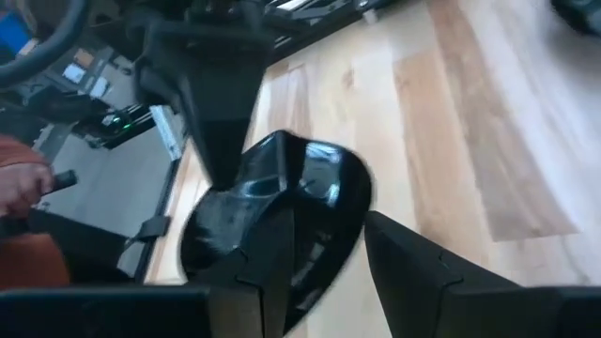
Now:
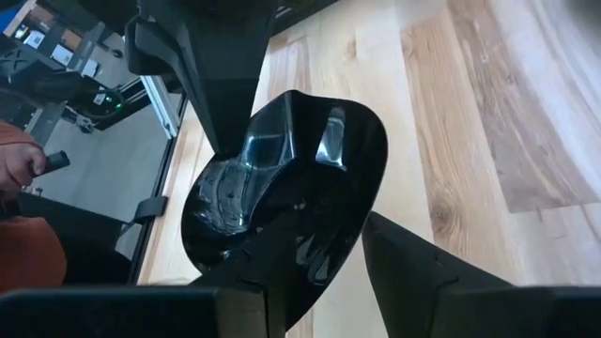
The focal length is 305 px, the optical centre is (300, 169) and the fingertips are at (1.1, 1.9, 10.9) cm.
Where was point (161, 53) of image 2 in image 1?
[163, 92]
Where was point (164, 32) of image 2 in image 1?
[166, 77]
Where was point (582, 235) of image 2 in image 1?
[560, 264]
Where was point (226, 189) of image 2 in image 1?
[225, 216]
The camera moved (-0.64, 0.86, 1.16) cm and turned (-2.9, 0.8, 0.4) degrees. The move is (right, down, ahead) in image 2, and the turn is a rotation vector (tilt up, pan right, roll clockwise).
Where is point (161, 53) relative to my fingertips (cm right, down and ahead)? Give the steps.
In image 1: (163, 92)
Lens distortion: small
Corrected for the turn = (163, 92) rotated by (2.9, -0.8, -0.4) degrees = (155, 76)
Parallax in y = 76 - 53 = 23 px
Pixels from centre = 76 - 169 = -93 px
Depth = (focal length · move down - pixels from centre · move ahead) / parallax = (305 · 0.86 - (-93) · 1.16) / 23 = (262.3 - (-107.88)) / 23 = 370.18 / 23 = 16.1 cm
Right of the camera = (x - centre x) · depth / focal length = (161 - 300) · 16.1 / 305 = -7.3 cm
Down from the camera = (y - centre y) · depth / focal length = (53 - 169) · 16.1 / 305 = -6.1 cm
From the fingertips = (right, down, depth) - fingertips = (-7.3, -6.1, 16.1) - (1.1, 1.9, 10.9) = (-8.4, -8.0, 5.2) cm
Would the fingertips close on that exact spot? no
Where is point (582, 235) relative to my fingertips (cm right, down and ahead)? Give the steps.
In image 1: (560, 264)
Lens distortion: small
Corrected for the turn = (560, 264) rotated by (2.9, -0.8, -0.4) degrees = (550, 245)
Parallax in x = 550 - 582 = -32 px
Pixels from centre = 550 - 300 = 250 px
Depth = (focal length · move right - pixels from centre · move ahead) / parallax = (305 · (-0.64) - 250 · 1.16) / (-32) = (-195.2 - 290) / (-32) = -485.2 / (-32) = 15.2 cm
Right of the camera ≈ 14.3 cm
Down from the camera ≈ 3.3 cm
From the fingertips = (right, down, depth) - fingertips = (14.3, 3.3, 15.2) - (1.1, 1.9, 10.9) = (13.2, 1.4, 4.3) cm
Would the fingertips close on that exact spot? no
